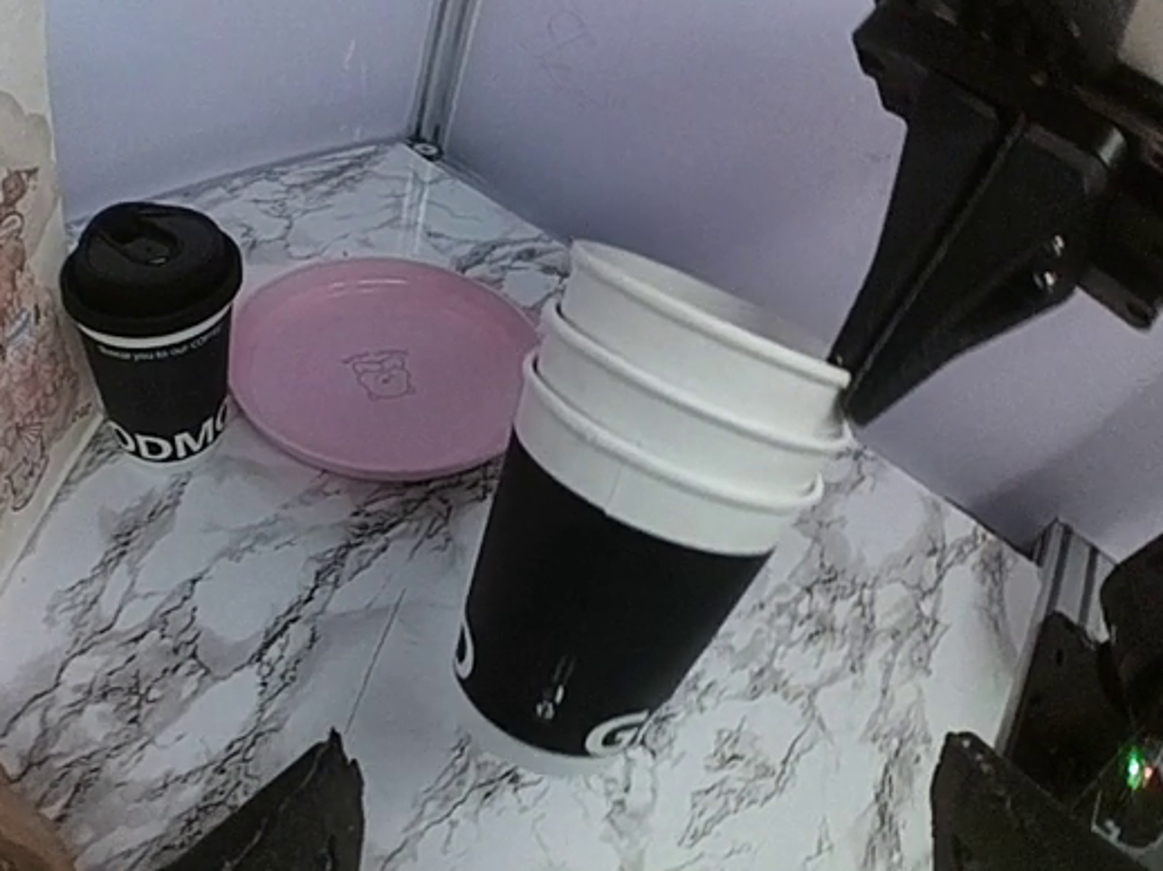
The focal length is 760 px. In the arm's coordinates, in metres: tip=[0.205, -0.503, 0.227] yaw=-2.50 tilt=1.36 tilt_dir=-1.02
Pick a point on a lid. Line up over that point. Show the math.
Lid: at (153, 268)
Going straight down, the gripper lands: below the image
Gap right in the image ≈ -0.188 m
Gap up in the image ≈ 0.216 m
Image right, in the arm's axes = (cos(yaw), sin(yaw)) = (cos(-2.50), sin(-2.50)) = (-0.801, -0.598)
Image up, in the arm's axes = (-sin(yaw), cos(yaw)) = (0.598, -0.801)
Move = gap right · image right + gap up · image up = -0.188 · (-0.801, -0.598) + 0.216 · (0.598, -0.801) = (0.280, -0.061) m
Target = tip + move = (0.205, -0.503) + (0.280, -0.061) = (0.485, -0.564) m
Distance to move = √(0.280² + (-0.061)²) = 0.287 m
Already lined up (within 0.02 m)? 0.287 ≥ 0.02, so no
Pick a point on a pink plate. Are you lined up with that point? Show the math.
Pink plate: at (378, 369)
Going straight down, the gripper lands: below the image
Gap right in the image ≈ -0.094 m
Gap up in the image ≈ 0.321 m
Image right, in the arm's axes = (cos(yaw), sin(yaw)) = (cos(-2.50), sin(-2.50)) = (-0.801, -0.598)
Image up, in the arm's axes = (-sin(yaw), cos(yaw)) = (0.598, -0.801)
Move = gap right · image right + gap up · image up = -0.094 · (-0.801, -0.598) + 0.321 · (0.598, -0.801) = (0.267, -0.201) m
Target = tip + move = (0.205, -0.503) + (0.267, -0.201) = (0.472, -0.704) m
Distance to move = √(0.267² + (-0.201)²) = 0.334 m
Lined up (within 0.02 m)? 0.334 ≥ 0.02, so no
